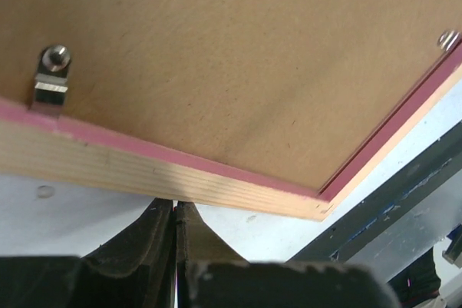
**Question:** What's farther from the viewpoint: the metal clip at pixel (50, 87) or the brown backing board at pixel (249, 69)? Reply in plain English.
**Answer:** Of the pair the metal clip at pixel (50, 87) and the brown backing board at pixel (249, 69), the one farther out is the brown backing board.

